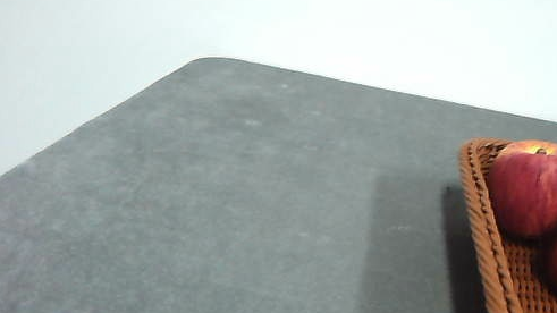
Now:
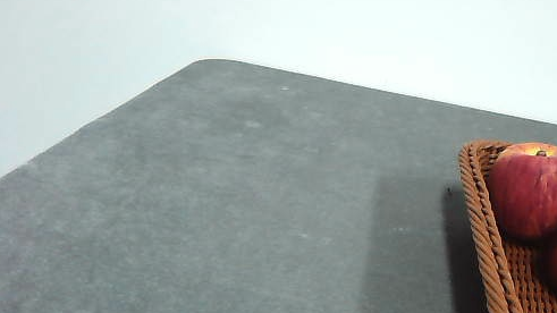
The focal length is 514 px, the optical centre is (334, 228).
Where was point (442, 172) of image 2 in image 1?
[442, 171]
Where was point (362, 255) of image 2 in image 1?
[361, 254]
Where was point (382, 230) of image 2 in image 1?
[381, 229]
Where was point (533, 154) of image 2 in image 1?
[533, 152]
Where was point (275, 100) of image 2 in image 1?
[274, 98]
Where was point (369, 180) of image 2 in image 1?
[368, 179]
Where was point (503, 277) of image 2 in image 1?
[502, 276]
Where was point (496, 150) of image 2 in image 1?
[496, 148]
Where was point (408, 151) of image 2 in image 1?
[408, 149]
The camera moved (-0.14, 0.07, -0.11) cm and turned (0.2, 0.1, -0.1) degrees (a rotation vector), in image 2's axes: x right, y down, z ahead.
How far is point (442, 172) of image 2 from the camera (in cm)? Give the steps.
In image 1: (442, 171)
Lens distortion: small
With the camera's turn undone = (442, 171) rotated by (-0.2, -0.1, 0.1) degrees = (441, 173)
Disparity in x = 441 - 442 = -1 px, too small to triangulate
Depth ≈ 51.4 cm
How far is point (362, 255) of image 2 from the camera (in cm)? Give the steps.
In image 1: (361, 254)
Lens distortion: small
With the camera's turn undone = (361, 254) rotated by (-0.2, -0.1, 0.1) degrees = (360, 256)
Disparity in x = 360 - 362 = -2 px, too small to triangulate
Depth ≈ 37.0 cm
